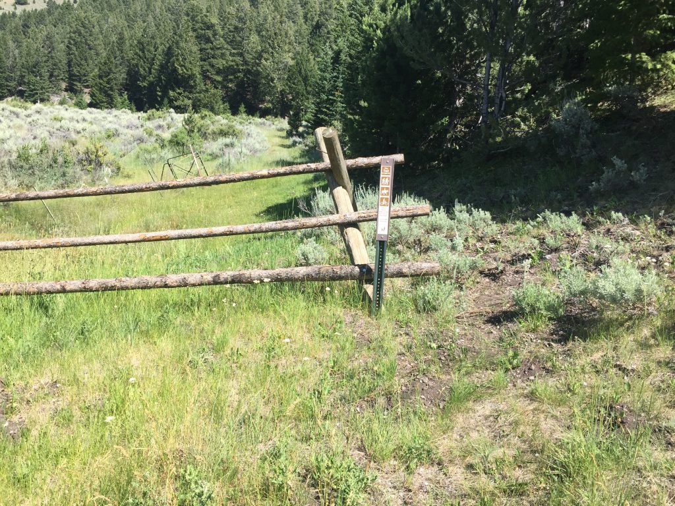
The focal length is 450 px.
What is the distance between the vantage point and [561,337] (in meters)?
3.37

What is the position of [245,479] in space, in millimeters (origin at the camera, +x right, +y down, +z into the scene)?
(-451, 1111, 2188)

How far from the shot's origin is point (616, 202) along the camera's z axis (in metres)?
5.93

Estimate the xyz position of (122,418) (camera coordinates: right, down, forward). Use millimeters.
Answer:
(-1252, 967, 2602)

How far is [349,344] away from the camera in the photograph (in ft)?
11.4

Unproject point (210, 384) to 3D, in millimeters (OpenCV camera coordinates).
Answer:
(-836, 867, 2939)

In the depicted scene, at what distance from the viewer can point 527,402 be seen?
2.74 m

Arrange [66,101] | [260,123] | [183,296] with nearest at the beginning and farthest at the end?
[183,296] → [260,123] → [66,101]

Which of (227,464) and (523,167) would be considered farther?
(523,167)

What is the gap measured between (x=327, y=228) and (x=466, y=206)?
8.46ft

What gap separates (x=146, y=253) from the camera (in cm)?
595

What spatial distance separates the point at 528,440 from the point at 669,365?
1161mm

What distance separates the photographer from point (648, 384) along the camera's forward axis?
2680 mm

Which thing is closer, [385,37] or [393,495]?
[393,495]

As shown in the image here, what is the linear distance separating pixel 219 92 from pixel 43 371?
2288 inches

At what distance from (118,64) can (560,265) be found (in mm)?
81037

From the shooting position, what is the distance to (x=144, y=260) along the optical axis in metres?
5.58

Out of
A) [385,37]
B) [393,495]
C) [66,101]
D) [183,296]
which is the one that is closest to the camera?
[393,495]

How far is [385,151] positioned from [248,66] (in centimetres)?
5547

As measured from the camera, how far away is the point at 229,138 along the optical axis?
2636cm

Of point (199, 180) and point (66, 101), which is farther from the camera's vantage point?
point (66, 101)

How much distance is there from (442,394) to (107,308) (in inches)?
122

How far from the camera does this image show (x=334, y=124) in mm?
21031
